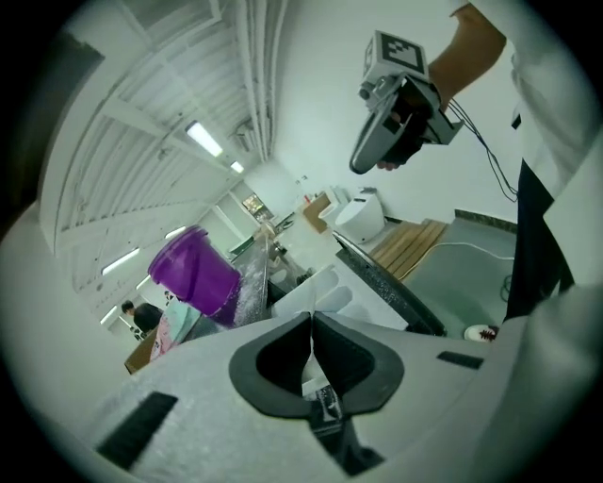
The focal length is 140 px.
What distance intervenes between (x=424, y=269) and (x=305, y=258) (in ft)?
6.972

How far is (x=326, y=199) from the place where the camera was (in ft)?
9.351

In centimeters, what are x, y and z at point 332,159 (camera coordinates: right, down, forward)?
(40.9, -131.8, 208.5)

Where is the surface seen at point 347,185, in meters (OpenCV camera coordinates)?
(0.682, -0.951, 2.253)

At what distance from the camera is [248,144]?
10.071ft

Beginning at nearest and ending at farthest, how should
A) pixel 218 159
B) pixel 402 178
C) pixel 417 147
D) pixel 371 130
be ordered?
pixel 371 130 < pixel 417 147 < pixel 402 178 < pixel 218 159

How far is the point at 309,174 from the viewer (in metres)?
3.327

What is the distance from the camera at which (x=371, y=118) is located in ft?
0.518

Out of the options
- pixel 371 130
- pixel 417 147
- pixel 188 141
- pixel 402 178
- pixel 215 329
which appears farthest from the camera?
pixel 188 141

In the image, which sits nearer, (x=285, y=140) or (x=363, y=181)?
(x=363, y=181)

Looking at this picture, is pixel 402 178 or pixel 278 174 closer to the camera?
pixel 402 178

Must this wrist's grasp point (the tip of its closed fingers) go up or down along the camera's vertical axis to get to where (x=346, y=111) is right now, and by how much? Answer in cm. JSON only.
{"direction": "up", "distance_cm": 140.9}

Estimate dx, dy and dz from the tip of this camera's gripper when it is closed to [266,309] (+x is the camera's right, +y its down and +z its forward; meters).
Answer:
(-0.063, 0.039, 0.068)

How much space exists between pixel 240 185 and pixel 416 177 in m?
5.744

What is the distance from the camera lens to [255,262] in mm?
330

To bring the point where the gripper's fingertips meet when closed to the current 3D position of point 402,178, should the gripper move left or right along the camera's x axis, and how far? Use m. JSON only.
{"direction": "right", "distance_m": 0.961}

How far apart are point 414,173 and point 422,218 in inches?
20.86

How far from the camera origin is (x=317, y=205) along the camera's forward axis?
2894 millimetres

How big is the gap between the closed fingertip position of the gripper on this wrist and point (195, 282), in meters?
0.242

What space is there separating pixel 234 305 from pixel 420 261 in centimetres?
128.6

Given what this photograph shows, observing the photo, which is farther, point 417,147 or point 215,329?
point 215,329

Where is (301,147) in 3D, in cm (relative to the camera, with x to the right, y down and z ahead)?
(-9.5, -193.5, 260.8)

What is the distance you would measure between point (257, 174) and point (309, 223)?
3.539m

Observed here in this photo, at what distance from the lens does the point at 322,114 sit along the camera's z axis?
4.726 ft

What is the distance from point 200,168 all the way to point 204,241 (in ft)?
12.117

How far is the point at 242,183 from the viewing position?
5.151m

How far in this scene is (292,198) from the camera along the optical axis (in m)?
5.586
